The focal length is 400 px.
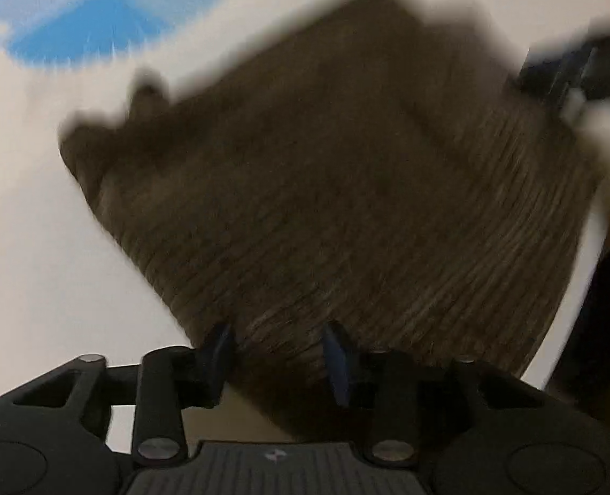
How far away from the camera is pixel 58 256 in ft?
0.691

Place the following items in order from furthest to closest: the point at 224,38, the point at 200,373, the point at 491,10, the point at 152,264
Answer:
the point at 491,10 > the point at 224,38 > the point at 152,264 > the point at 200,373

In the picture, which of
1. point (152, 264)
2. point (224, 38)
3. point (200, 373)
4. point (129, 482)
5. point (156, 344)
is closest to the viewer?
point (129, 482)

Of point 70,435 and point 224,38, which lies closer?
point 70,435

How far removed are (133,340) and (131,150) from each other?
101 mm

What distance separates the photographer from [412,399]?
8.0 centimetres

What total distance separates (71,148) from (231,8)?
0.737ft

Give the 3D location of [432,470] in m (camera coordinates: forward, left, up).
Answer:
(0.057, -0.022, -0.037)

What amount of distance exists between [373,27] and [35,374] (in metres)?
0.328

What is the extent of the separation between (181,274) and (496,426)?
0.147 metres

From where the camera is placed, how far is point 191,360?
101 millimetres

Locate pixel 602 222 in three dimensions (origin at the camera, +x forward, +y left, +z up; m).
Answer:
(0.271, -0.256, 0.019)

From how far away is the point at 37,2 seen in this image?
0.306 m

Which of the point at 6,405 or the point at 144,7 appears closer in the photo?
the point at 6,405

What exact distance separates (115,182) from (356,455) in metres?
0.169

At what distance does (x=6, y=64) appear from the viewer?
0.268 metres

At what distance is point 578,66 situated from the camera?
0.179 metres

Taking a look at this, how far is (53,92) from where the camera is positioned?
259 millimetres

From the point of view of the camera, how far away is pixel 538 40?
36.9 centimetres

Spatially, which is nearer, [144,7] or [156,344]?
[156,344]

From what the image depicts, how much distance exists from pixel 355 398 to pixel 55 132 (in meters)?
0.274

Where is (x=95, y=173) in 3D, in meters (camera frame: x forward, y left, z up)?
(0.177, 0.104, 0.037)

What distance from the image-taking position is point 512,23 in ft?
1.225
